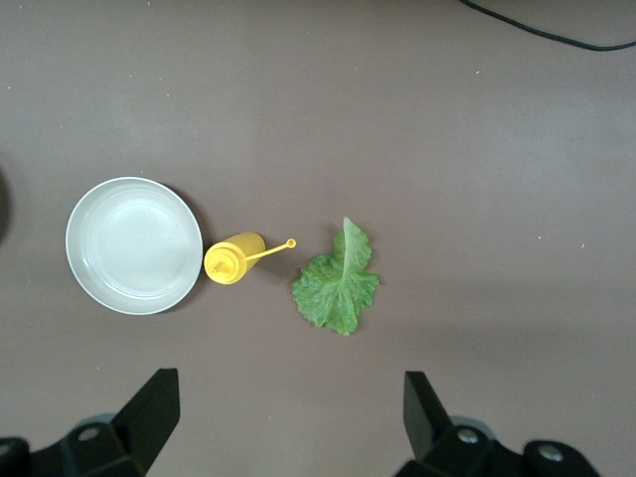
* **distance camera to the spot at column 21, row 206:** 56.9 centimetres.
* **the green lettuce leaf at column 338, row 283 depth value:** 54.1 centimetres.
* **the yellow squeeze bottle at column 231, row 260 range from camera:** 41.3 centimetres.
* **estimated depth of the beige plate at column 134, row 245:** 56.5 centimetres.
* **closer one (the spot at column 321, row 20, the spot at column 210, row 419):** The spot at column 321, row 20.
